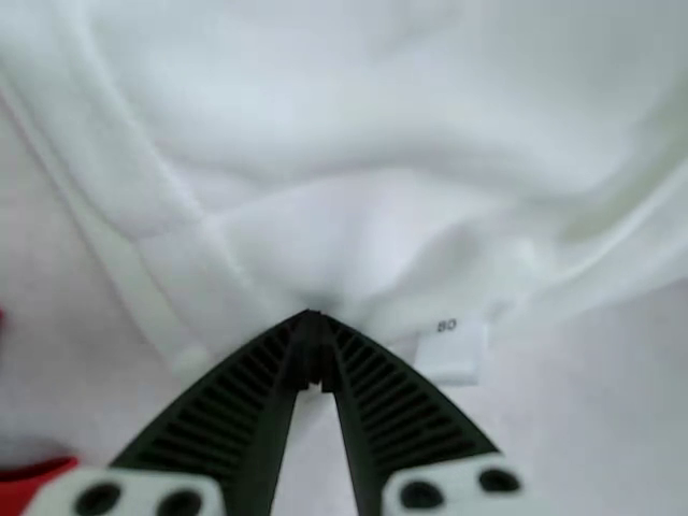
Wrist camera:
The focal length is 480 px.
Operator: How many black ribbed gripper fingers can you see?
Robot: There are two black ribbed fingers.
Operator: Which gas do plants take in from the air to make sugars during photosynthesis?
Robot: Carbon dioxide
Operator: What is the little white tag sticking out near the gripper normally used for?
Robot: A tag like that normally gives information about the item it's sewn to, such as its size.
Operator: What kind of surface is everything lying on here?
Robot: It's a plain, pale surface that looks whitish with a slight pink tint.
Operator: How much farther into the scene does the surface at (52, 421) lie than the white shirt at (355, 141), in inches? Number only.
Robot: 1.1
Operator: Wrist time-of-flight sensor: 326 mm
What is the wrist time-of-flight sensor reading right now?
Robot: 326 mm
